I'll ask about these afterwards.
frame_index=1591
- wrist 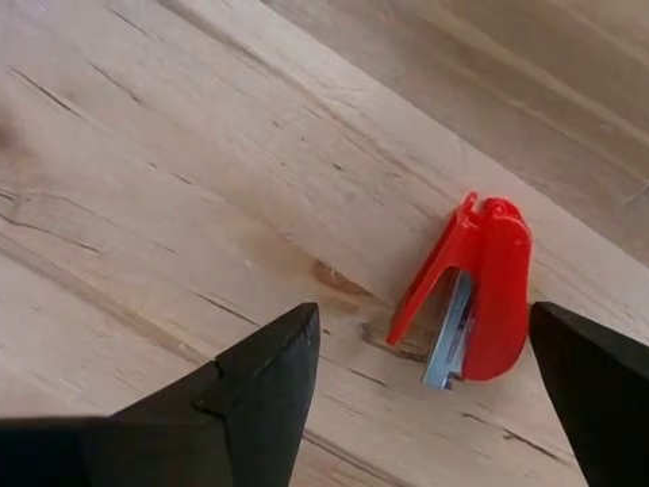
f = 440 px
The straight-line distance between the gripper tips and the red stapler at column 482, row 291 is 0.6 inches.
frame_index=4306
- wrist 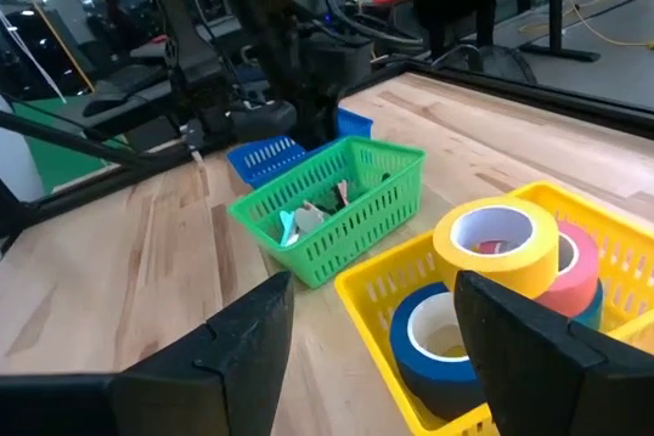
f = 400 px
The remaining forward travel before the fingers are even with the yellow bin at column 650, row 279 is 3.1 inches.
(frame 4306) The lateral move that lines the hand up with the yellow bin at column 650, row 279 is 5.7 inches right.
